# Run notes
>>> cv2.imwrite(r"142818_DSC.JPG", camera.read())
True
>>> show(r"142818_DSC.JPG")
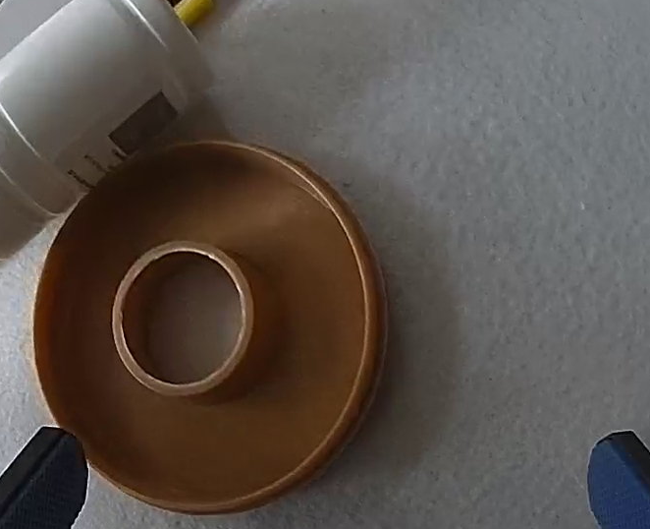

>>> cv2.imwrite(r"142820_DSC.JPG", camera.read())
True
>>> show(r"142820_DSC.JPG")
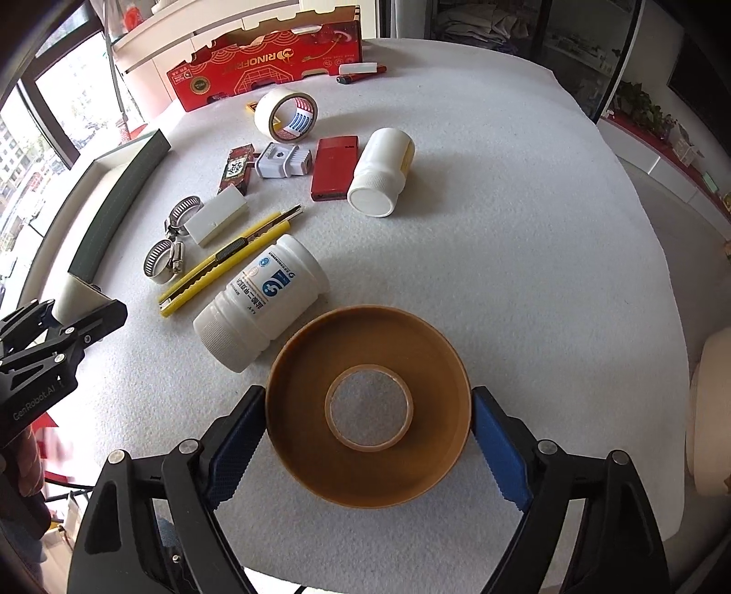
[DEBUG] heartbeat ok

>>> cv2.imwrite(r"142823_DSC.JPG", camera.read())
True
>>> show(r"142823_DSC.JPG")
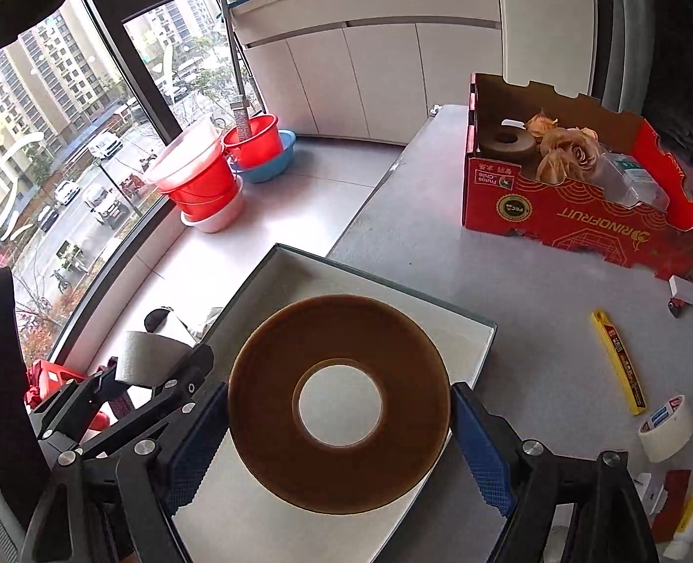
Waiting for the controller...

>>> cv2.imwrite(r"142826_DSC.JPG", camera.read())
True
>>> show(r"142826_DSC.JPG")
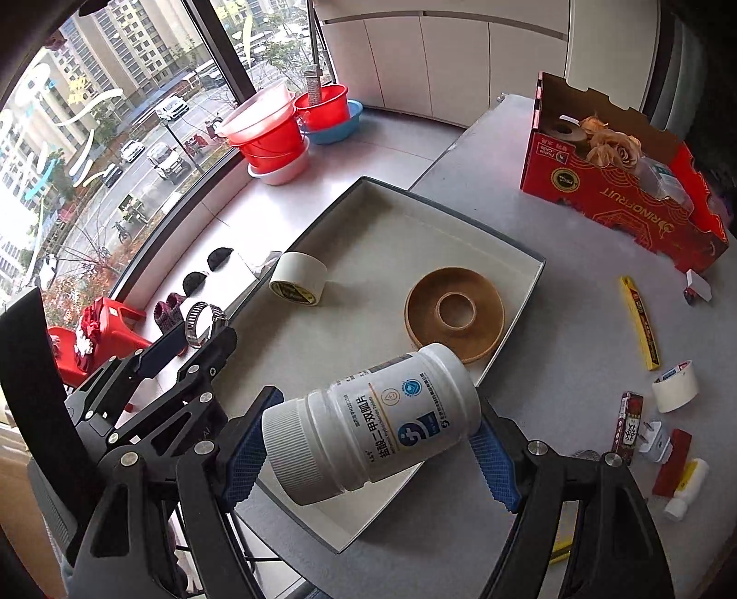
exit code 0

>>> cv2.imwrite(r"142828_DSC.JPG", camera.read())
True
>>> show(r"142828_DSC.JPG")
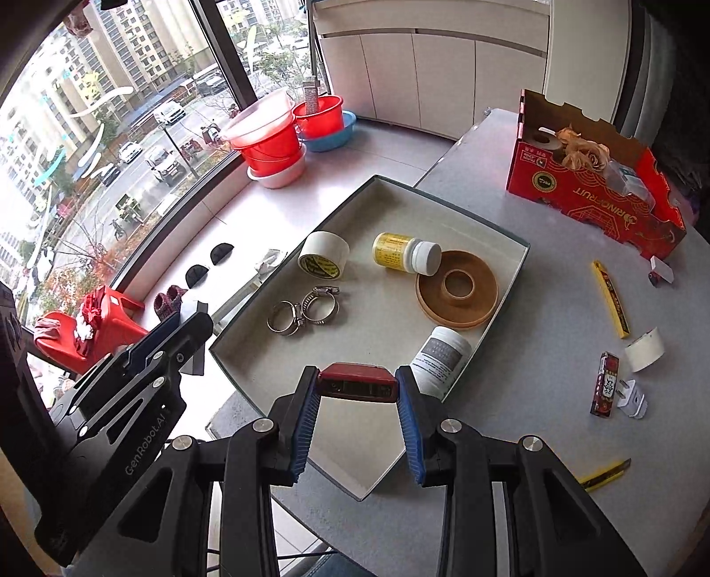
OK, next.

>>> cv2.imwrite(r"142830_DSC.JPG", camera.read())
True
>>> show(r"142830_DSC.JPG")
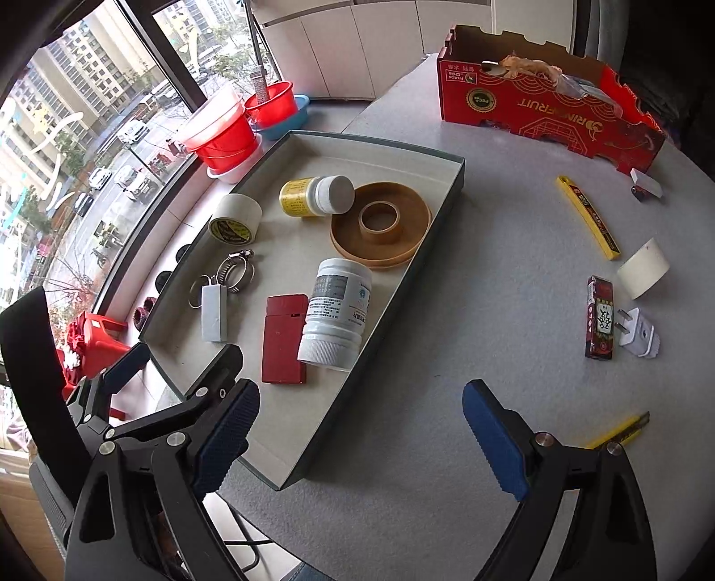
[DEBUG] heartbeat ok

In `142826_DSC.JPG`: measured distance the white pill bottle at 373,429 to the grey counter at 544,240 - 27 centimetres.
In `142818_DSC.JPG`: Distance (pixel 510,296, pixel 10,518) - 13 centimetres.
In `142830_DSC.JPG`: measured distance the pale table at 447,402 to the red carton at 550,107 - 31 centimetres.
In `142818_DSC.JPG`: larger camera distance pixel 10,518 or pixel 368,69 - Pixel 368,69.
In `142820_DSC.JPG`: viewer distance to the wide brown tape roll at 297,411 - 11 centimetres.
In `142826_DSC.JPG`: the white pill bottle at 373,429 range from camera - 8 centimetres.
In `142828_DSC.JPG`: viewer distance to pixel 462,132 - 105 centimetres.
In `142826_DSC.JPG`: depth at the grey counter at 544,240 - 25 centimetres.
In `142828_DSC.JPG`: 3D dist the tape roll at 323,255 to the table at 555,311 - 25 centimetres.
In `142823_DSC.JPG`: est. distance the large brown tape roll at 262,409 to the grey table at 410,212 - 27 centimetres.
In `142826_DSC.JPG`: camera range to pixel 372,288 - 26 centimetres.
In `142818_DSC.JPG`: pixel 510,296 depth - 15 centimetres.
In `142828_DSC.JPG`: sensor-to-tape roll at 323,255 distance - 25 centimetres.
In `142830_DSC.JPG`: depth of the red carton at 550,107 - 18 centimetres.
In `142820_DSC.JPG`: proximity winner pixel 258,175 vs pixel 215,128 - Pixel 258,175.
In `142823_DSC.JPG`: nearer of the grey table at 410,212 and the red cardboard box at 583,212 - The red cardboard box.
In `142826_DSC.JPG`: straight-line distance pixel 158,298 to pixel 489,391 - 147 centimetres.
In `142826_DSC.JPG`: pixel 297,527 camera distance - 19 centimetres.
